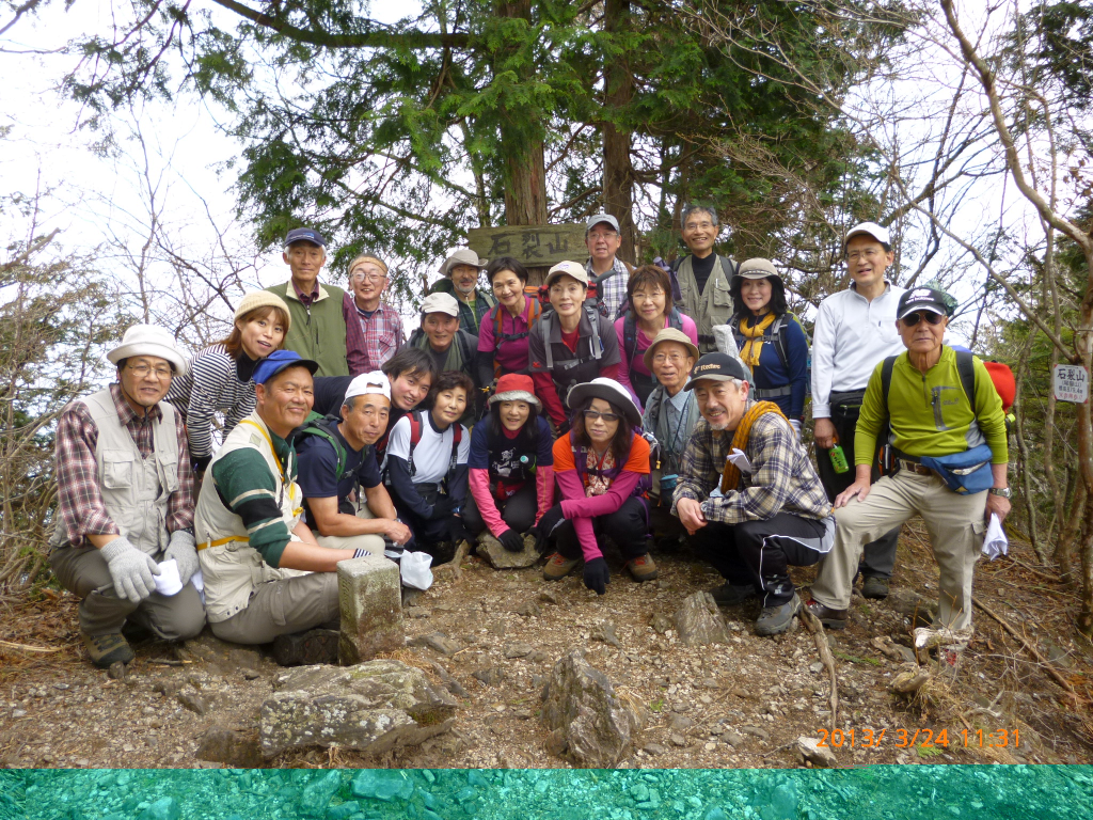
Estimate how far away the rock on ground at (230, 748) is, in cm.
281.1
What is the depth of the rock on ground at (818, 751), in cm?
288.5
